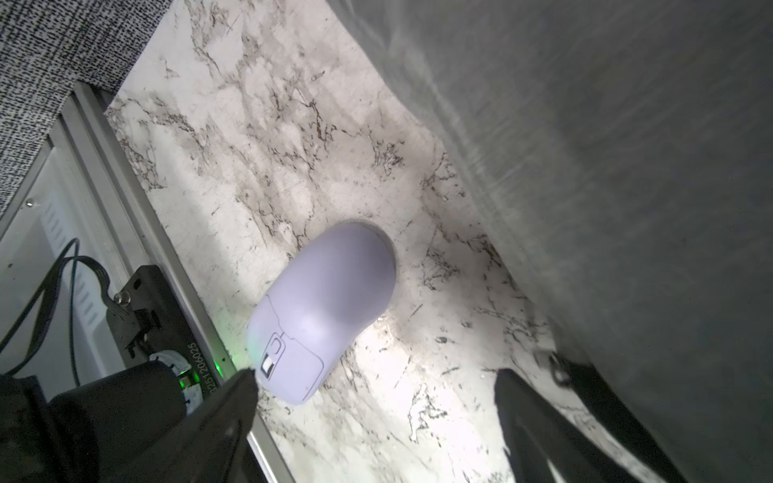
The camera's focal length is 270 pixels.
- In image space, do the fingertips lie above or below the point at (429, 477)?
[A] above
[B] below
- A
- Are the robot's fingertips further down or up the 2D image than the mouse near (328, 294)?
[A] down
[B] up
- A
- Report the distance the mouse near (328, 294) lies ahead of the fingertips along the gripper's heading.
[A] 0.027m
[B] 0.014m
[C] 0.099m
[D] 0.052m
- D
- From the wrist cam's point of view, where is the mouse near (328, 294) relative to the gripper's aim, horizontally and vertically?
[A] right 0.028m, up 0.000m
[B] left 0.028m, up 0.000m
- B
